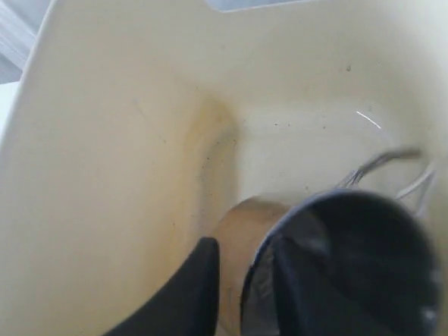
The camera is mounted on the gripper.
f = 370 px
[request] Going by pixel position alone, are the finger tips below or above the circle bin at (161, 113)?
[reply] Below
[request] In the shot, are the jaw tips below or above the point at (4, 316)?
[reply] Above
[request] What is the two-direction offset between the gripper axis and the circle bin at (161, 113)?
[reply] Left 5.1 centimeters, up 2.2 centimeters
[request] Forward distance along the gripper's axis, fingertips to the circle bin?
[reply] About 12.3 centimeters
